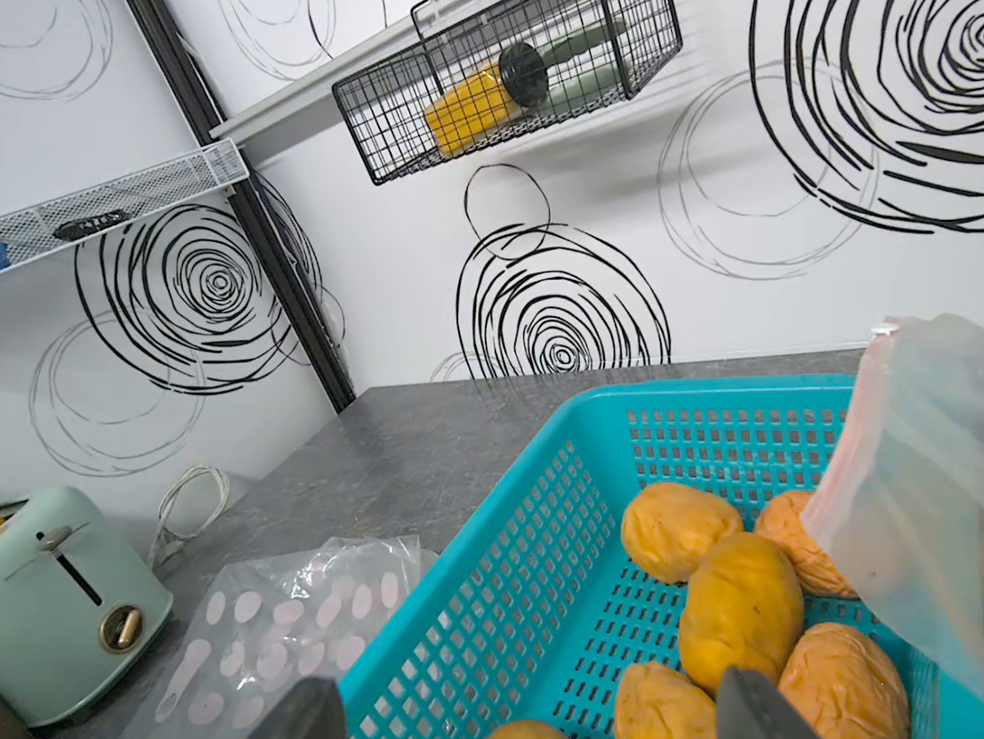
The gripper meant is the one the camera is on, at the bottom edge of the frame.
the teal basket located at (520, 631) distance from viewpoint	38.0 cm
side offset from the fingertips to the teal basket located at (520, 631)	0.9 cm to the left
